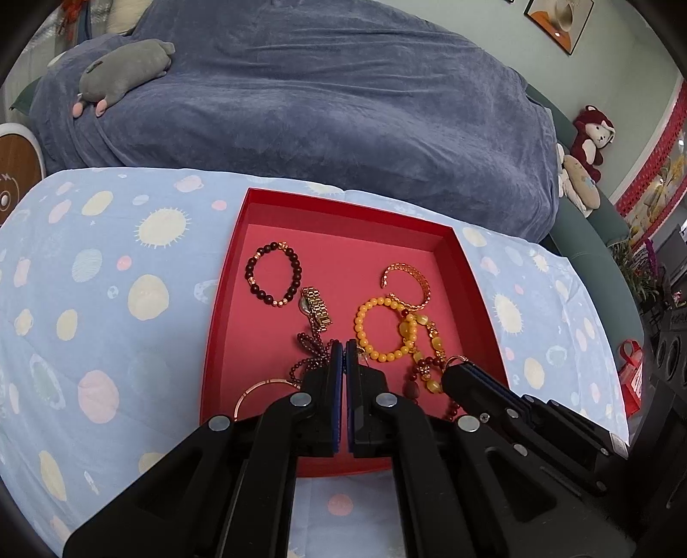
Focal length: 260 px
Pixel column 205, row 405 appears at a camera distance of 0.13 m.
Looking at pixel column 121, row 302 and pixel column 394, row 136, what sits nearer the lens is pixel column 121, row 302.
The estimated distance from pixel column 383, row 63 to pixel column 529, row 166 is 0.78 m.
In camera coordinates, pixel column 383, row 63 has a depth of 0.79 m.
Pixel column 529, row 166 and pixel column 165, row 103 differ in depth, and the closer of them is pixel column 165, row 103.
